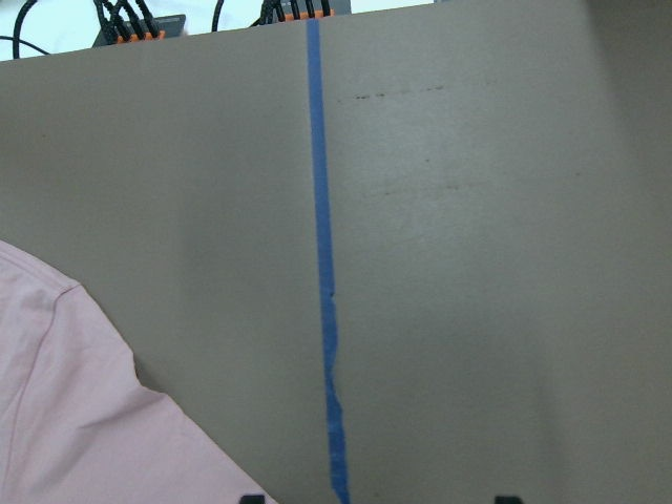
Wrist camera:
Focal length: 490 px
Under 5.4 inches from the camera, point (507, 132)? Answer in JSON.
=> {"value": false}
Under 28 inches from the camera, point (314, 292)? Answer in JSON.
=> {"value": true}
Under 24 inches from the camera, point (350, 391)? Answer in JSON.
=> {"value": true}
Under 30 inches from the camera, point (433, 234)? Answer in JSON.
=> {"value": true}
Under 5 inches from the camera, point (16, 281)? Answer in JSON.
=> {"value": false}
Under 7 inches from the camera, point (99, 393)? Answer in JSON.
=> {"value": false}
